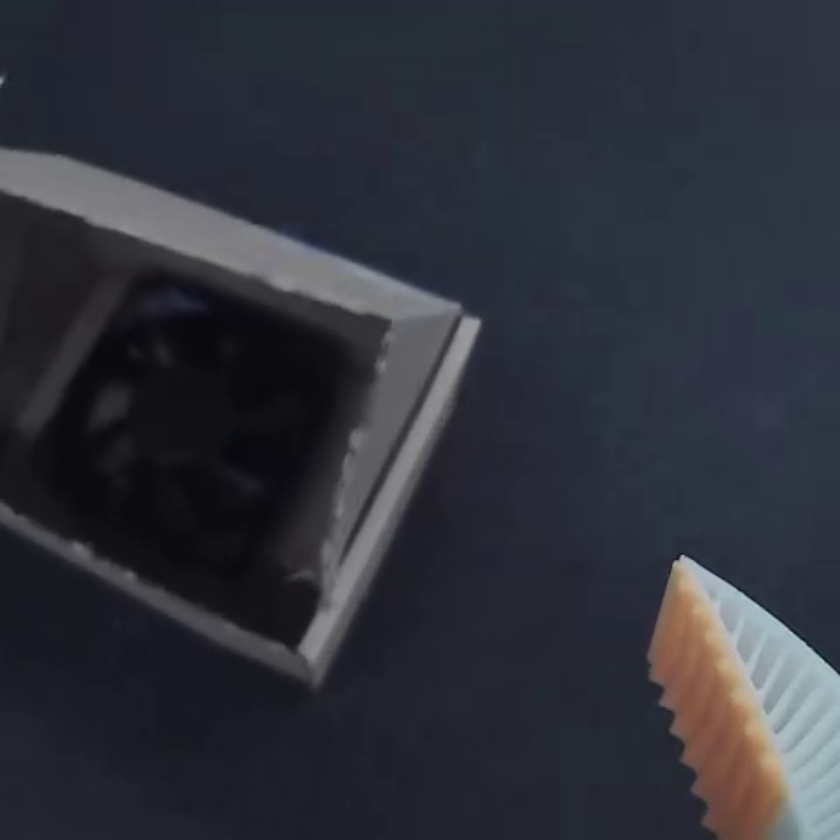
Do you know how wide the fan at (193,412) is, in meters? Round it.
0.10 meters, roughly.
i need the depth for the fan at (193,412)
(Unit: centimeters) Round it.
Estimated at 39 centimeters.
